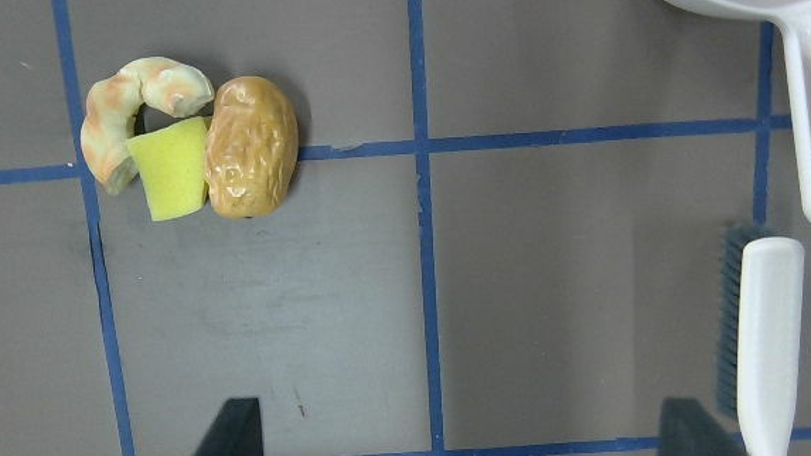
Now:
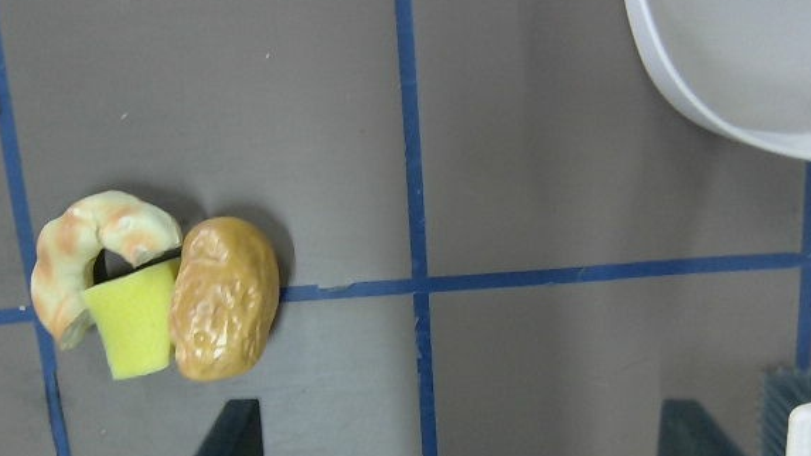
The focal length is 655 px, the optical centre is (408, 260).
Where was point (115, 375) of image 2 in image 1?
[153, 218]
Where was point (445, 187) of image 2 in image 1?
[443, 56]
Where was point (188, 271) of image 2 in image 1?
[221, 116]
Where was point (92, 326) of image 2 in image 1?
[134, 176]
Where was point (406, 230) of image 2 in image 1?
[409, 95]
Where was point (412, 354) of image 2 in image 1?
[414, 210]
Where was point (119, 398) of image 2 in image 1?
[155, 246]
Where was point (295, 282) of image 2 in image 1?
[311, 142]
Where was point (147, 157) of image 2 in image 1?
[182, 28]
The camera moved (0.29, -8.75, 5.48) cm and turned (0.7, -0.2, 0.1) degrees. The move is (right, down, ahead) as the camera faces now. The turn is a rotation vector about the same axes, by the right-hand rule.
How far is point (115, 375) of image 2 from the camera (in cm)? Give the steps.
In image 1: (153, 218)
Lens distortion: small
Without the rotation = (153, 218) rotated by (-0.7, 0.2, -0.1) degrees = (156, 227)
Shift in y = 227 - 375 = -148 px
Pixels from centre = 227 - 260 = -33 px
Depth = (focal length * move down - pixels from centre * move ahead) / shift = (655 * (-8.75) - (-33) * 5.48) / (-148) = (-5731.25 - (-180.84)) / (-148) = -5550.41 / (-148) = 37.5 cm
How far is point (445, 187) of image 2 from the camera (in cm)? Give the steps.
In image 1: (443, 56)
Lens distortion: small
Without the rotation = (443, 56) rotated by (-0.7, 0.2, -0.1) degrees = (445, 65)
Shift in y = 65 - 187 = -122 px
Pixels from centre = 65 - 260 = -195 px
Depth = (focal length * move down - pixels from centre * move ahead) / shift = (655 * (-8.75) - (-195) * 5.48) / (-122) = (-5731.25 - (-1068.6)) / (-122) = -4662.65 / (-122) = 38.2 cm
